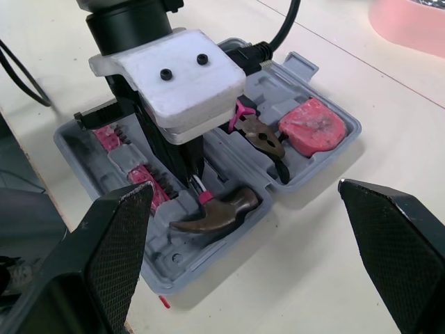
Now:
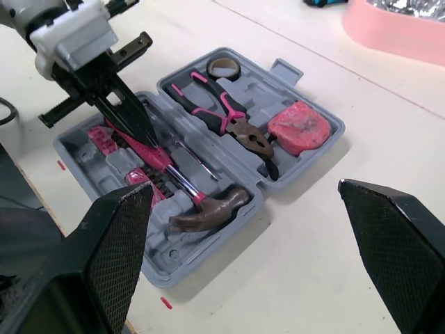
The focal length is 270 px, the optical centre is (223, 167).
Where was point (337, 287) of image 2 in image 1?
[348, 300]
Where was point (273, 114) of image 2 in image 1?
[285, 111]
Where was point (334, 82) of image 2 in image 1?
[350, 78]
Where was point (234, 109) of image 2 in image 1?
[244, 105]
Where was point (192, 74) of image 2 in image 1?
hidden
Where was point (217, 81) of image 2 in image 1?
hidden
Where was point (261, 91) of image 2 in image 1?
[273, 86]
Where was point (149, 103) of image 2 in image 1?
hidden
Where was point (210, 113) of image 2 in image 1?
hidden
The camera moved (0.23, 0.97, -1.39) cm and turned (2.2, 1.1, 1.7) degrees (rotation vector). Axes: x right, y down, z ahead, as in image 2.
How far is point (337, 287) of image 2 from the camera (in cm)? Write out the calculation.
Same point in image 1: (348, 300)
Lens distortion: small
With the camera's turn undone = (348, 300) rotated by (-2.2, -1.1, -1.7) degrees = (348, 308)
Disparity in y = 308 - 287 = 21 px
Pixels from centre = 308 - 167 = 141 px
Depth = (focal length * move down - pixels from centre * move ahead) / disparity = (270 * 0.97 - 141 * (-1.39)) / 21 = (261.9 - (-195.99)) / 21 = 457.89 / 21 = 21.8 cm
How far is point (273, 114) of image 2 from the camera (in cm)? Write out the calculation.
Same point in image 1: (285, 111)
Lens distortion: small
With the camera's turn undone = (285, 111) rotated by (-2.2, -1.1, -1.7) degrees = (278, 120)
Disparity in y = 120 - 114 = 6 px, too small to triangulate
Depth: about 30.4 cm
